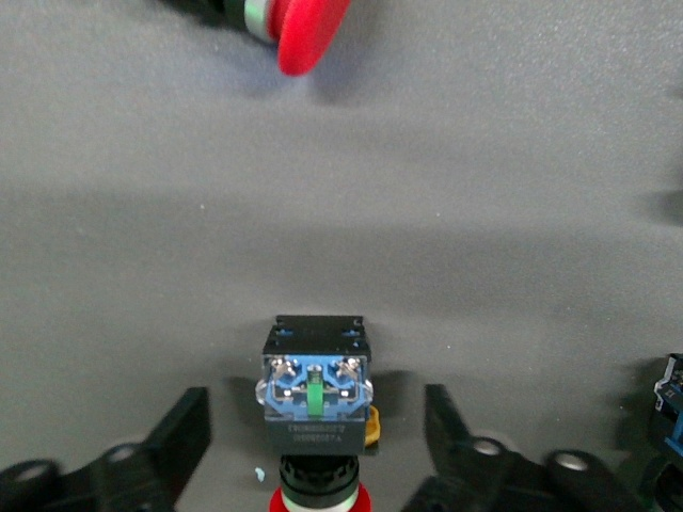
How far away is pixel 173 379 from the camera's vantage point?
6.31 inches

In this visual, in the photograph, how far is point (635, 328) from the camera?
15.2 cm

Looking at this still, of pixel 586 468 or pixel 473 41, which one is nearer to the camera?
pixel 586 468

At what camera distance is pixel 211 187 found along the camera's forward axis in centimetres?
13.8

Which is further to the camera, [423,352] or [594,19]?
[423,352]

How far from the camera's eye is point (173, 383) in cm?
16.1

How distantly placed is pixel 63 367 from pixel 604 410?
0.213 meters

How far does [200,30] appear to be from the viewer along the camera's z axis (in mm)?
124

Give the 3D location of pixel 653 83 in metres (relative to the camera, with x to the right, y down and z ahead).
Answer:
(0.096, -0.055, 0.128)

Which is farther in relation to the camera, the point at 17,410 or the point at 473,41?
the point at 17,410

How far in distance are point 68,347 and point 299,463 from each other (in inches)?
3.89

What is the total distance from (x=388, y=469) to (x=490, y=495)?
0.307ft

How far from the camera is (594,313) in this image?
0.150 m

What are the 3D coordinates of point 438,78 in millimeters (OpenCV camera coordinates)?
(29, -57, 128)

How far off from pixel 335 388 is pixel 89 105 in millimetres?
119

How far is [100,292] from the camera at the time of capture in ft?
0.492

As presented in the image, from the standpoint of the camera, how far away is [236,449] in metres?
0.170
